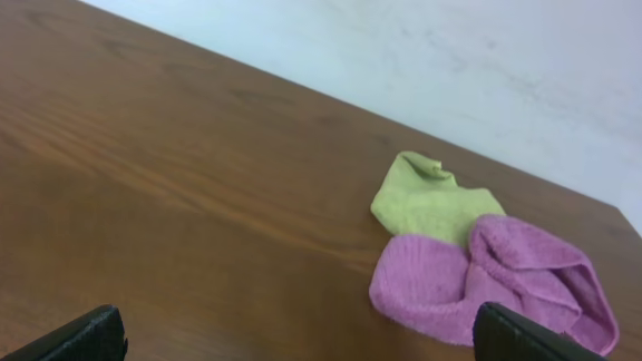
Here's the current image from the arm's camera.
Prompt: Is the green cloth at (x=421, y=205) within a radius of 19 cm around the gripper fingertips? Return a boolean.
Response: false

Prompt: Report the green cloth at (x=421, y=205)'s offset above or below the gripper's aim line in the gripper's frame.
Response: 10.3 cm down

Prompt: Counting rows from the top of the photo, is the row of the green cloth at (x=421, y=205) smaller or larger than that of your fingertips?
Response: smaller

